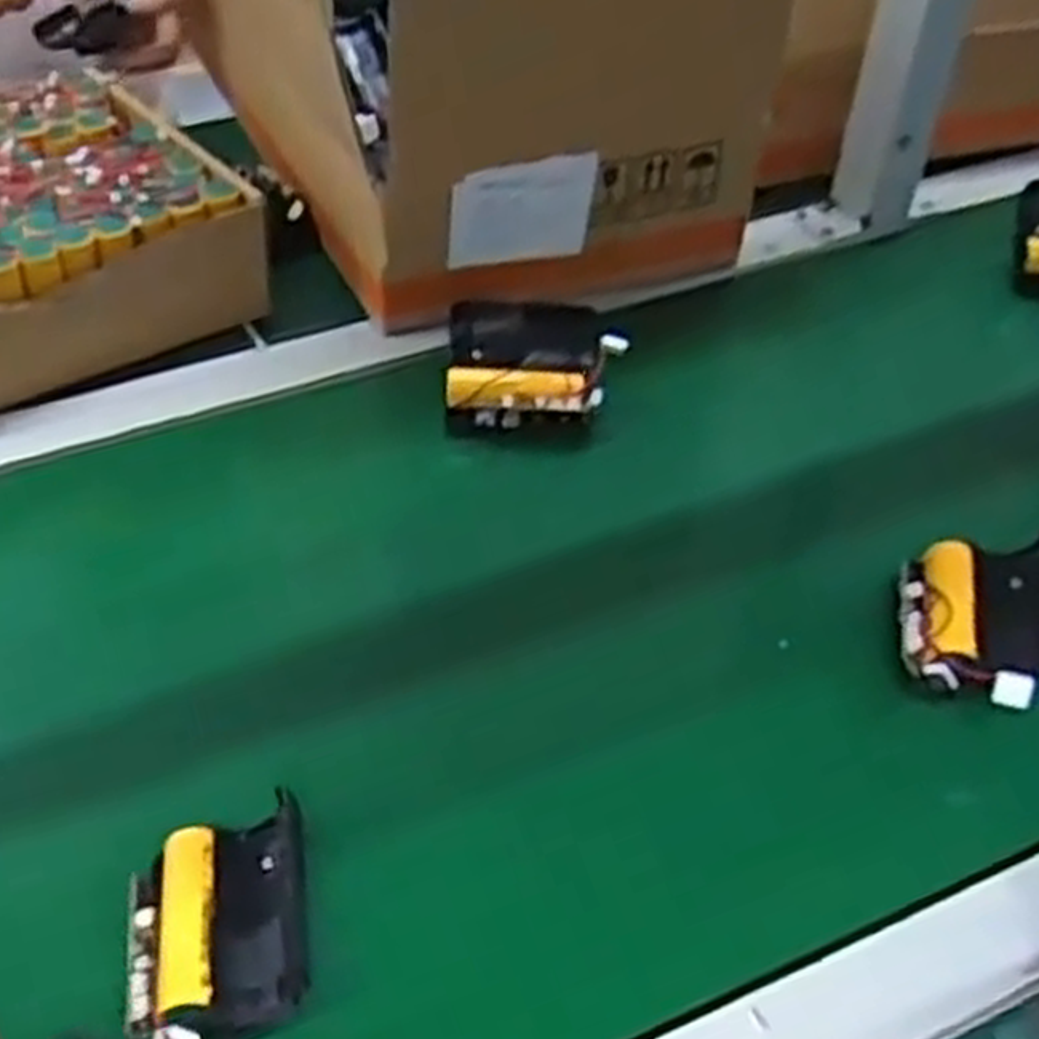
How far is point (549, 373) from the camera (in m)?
0.67
